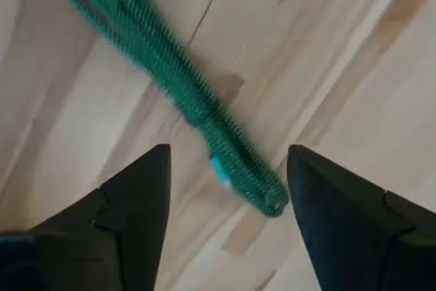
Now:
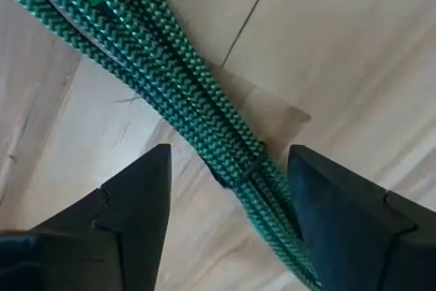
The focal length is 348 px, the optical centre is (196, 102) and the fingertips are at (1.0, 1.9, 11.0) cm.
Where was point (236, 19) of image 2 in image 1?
[196, 18]
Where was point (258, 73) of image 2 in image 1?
[212, 52]
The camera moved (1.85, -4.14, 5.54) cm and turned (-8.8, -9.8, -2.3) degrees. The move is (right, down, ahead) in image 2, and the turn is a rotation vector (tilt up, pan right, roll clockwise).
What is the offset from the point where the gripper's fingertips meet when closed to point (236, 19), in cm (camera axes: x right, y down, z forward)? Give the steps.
Same point in image 1: (196, 18)
Lens distortion: small
Corrected for the turn = (196, 18) rotated by (8.8, 9.8, 2.3) degrees = (263, -42)
Shift in y = -42 - 19 = -61 px
Pixels from centre = -42 - 102 = -144 px
Depth = (focal length · move down - pixels from centre · move ahead) / shift = (348 · (-4.14) - (-144) · 5.54) / (-61) = (-1440.72 - (-797.76)) / (-61) = -642.96 / (-61) = 10.5 cm
Right of the camera = (x - centre x) · depth / focal length = (236 - 196) · 10.5 / 348 = 1.2 cm
Down from the camera = (y - centre y) · depth / focal length = (19 - 102) · 10.5 / 348 = -2.5 cm
Offset = (right, down, depth) - fingertips = (1.2, -2.5, 10.5) - (1.0, 1.9, 11.0) = (0.2, -4.4, -0.5) cm
Between the fingers? no
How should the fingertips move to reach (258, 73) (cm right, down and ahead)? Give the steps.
Same point in image 1: (212, 52)
Lens distortion: small
Corrected for the turn = (212, 52) rotated by (8.8, 9.8, 2.3) degrees = (278, -4)
Shift in y = -4 - 73 = -77 px
Pixels from centre = -4 - 102 = -106 px
Depth = (focal length · move down - pixels from centre · move ahead) / shift = (348 · (-4.14) - (-106) · 5.54) / (-77) = (-1440.72 - (-587.24)) / (-77) = -853.48 / (-77) = 11.1 cm
Right of the camera = (x - centre x) · depth / focal length = (258 - 196) · 11.1 / 348 = 2.0 cm
Down from the camera = (y - centre y) · depth / focal length = (73 - 102) · 11.1 / 348 = -0.9 cm
Offset = (right, down, depth) - fingertips = (2.0, -0.9, 11.1) - (1.0, 1.9, 11.0) = (1.0, -2.8, 0.1) cm
Between the fingers? no
